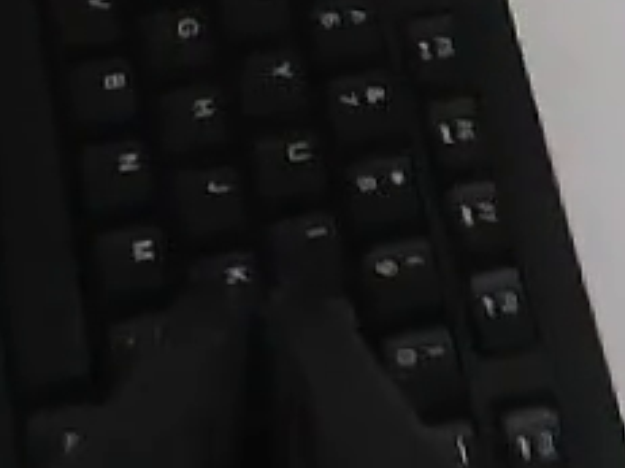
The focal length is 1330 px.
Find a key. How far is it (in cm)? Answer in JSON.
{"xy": [499, 301], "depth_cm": 28.1}
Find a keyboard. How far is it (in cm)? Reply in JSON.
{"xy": [193, 25], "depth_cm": 30.0}
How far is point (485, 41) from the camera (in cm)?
30.1
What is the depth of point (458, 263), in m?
0.285
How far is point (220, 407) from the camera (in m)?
0.092
